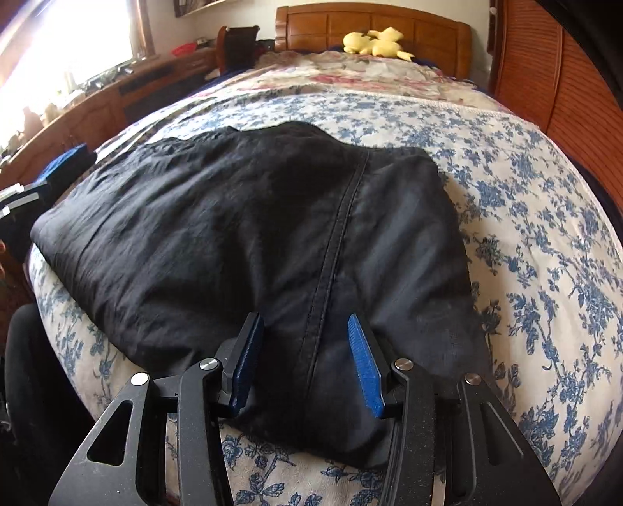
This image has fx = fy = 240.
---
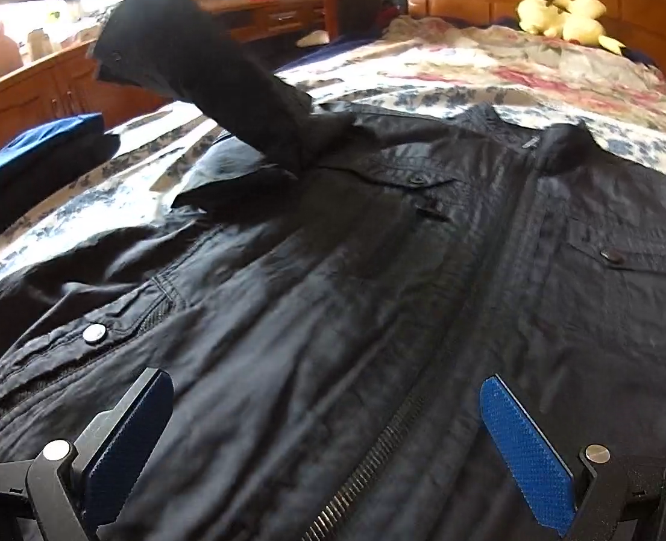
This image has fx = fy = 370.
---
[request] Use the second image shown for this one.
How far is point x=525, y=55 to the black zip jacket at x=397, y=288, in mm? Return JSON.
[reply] {"answer_mm": 1298}
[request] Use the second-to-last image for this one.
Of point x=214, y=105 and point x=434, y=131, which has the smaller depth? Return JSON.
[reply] {"answer": "point x=434, y=131"}
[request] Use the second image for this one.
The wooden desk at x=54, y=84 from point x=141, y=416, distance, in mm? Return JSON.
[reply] {"answer_mm": 1163}
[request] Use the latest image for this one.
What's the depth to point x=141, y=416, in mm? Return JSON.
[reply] {"answer_mm": 85}
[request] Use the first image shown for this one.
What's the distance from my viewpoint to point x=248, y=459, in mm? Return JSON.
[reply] {"answer_mm": 93}
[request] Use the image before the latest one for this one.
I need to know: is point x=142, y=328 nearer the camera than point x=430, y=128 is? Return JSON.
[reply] {"answer": true}
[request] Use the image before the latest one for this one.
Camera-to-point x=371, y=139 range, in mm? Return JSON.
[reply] {"answer_mm": 344}
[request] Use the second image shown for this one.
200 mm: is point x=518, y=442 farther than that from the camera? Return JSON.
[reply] {"answer": false}
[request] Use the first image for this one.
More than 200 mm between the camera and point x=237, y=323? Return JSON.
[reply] {"answer": false}
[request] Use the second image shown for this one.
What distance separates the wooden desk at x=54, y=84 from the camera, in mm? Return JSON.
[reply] {"answer_mm": 750}
